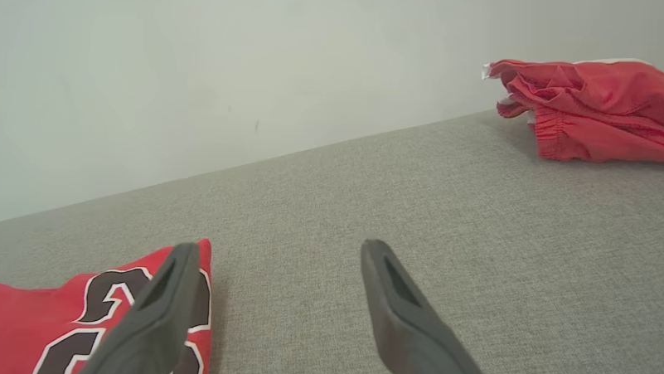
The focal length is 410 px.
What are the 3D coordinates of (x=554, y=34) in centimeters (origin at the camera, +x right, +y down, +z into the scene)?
(31.2, -21.2, 62.8)

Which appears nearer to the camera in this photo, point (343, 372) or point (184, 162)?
point (343, 372)

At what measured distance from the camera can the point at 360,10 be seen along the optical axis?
605mm

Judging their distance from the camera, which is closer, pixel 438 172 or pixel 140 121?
pixel 438 172

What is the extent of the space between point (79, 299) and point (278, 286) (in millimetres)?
117

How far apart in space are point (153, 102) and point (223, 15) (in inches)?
6.71

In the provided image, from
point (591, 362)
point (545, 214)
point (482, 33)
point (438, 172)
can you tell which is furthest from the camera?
point (482, 33)

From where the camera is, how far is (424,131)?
47.1 cm

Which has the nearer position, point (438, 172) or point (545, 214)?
point (545, 214)

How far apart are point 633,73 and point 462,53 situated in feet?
1.149

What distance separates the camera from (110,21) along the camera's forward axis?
59.1 cm

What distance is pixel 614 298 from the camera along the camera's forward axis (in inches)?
8.29

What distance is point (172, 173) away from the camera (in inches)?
27.02

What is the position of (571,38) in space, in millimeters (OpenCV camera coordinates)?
(337, -207, 631)

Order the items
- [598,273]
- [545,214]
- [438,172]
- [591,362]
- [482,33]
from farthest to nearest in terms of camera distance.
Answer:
[482,33] > [438,172] > [545,214] > [598,273] > [591,362]

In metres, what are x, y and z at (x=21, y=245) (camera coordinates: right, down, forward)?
(-0.313, 0.057, 0.378)

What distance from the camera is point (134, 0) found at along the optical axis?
0.582m

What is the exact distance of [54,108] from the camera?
2.074 ft

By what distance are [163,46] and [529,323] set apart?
59.8cm

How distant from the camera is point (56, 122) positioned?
0.641 m

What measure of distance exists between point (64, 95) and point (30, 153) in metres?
0.130

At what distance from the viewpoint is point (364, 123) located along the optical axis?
0.669m

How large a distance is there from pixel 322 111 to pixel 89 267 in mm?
431
